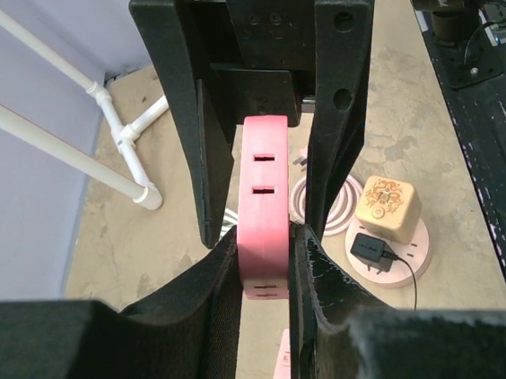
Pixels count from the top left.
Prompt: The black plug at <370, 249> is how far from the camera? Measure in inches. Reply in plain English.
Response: It's roughly 16 inches from the lens.

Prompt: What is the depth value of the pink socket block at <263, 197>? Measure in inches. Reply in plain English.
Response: About 5 inches from the camera.

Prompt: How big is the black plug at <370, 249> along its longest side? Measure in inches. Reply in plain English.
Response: Maybe 2 inches.

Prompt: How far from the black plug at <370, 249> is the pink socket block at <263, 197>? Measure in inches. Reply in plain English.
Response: Looks like 12 inches.

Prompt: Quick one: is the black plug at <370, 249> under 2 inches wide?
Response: Yes

